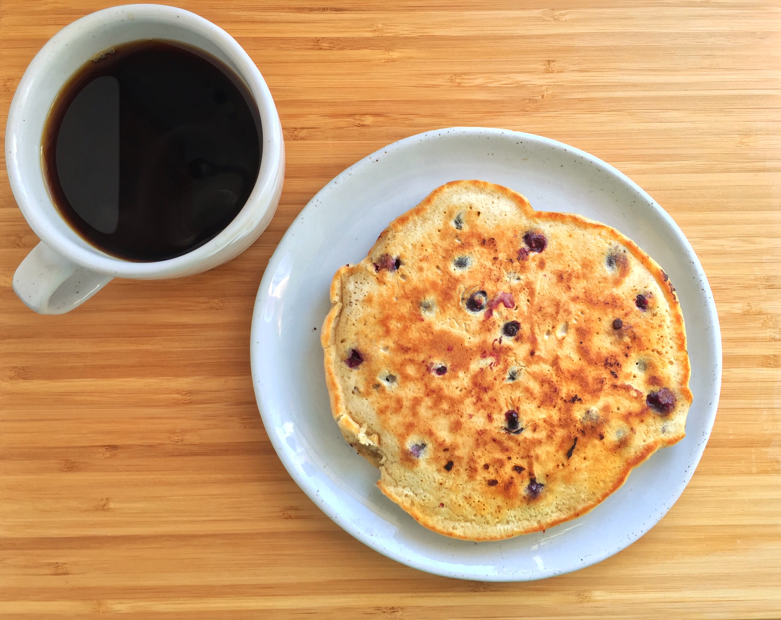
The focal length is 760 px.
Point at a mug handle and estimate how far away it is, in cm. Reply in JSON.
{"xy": [54, 282], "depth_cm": 26.9}
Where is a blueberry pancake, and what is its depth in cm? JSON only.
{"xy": [503, 362], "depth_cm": 31.1}
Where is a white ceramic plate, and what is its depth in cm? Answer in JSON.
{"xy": [352, 240], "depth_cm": 33.2}
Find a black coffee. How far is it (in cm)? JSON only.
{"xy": [152, 150], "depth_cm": 29.1}
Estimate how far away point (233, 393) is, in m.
0.339
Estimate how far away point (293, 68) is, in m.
0.343
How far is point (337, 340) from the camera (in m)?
0.316
